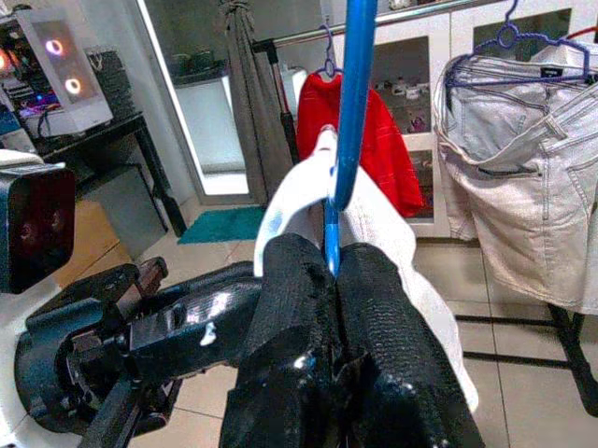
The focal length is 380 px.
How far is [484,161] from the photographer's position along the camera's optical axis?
72.2 centimetres

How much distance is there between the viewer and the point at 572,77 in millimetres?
618

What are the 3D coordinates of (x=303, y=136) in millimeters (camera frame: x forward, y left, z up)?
(943, -13, 213)

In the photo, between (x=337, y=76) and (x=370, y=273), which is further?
(x=337, y=76)

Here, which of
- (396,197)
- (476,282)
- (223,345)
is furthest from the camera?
(476,282)

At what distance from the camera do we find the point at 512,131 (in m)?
0.765

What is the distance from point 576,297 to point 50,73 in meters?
1.644

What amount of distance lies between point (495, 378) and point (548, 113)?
0.645m

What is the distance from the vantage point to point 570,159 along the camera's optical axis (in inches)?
25.50

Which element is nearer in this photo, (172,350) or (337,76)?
(172,350)

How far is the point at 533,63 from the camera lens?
0.673 meters

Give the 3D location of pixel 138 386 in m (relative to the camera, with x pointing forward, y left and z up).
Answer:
(0.122, 0.052, -0.054)

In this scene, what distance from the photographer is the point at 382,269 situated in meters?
0.079

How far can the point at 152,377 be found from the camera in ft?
0.403

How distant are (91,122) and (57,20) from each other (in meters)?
0.349

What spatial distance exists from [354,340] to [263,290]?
0.020 meters

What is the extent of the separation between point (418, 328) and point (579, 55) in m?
0.772

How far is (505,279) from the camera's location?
2.742ft

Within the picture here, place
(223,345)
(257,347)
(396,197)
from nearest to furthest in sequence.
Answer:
(257,347) → (223,345) → (396,197)

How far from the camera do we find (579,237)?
705 millimetres

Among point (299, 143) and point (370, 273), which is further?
point (299, 143)

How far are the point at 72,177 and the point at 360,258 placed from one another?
4.86 inches

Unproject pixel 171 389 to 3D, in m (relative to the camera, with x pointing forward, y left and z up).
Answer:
(0.145, 0.049, -0.065)
